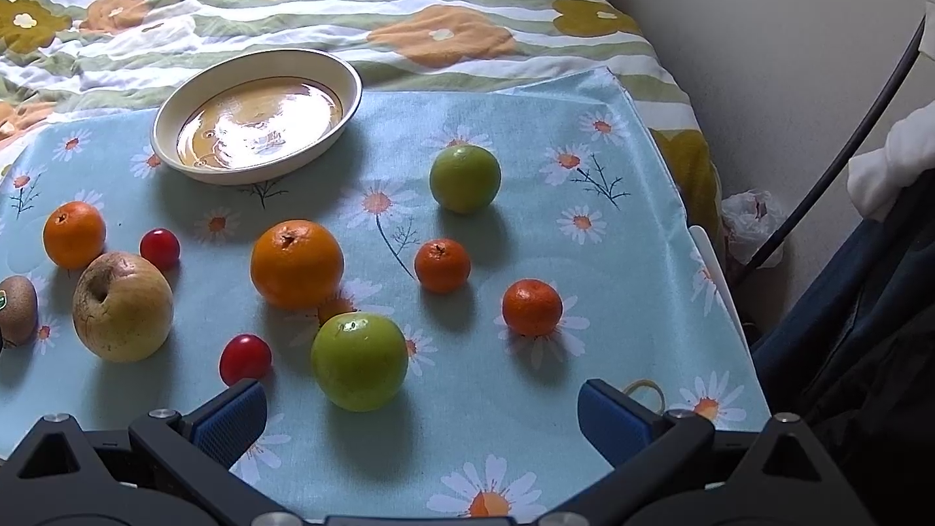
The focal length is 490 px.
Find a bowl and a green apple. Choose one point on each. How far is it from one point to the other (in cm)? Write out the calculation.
Bowl: pixel (347, 82), depth ~ 43.3 cm
Green apple: pixel (360, 362), depth ~ 24.9 cm
Offset in the image plane ~ 22.6 cm
Depth offset = 43.3 - 24.9 = 18.4 cm
Distance = sqrt(offset in the image plane**2 + depth offset**2) = sqrt(22.6**2 + 18.4**2) = 29.1 cm
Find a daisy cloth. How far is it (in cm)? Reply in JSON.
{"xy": [543, 140], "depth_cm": 42.4}
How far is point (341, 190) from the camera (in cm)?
38.3
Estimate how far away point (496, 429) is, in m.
0.27
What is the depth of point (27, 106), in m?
0.81
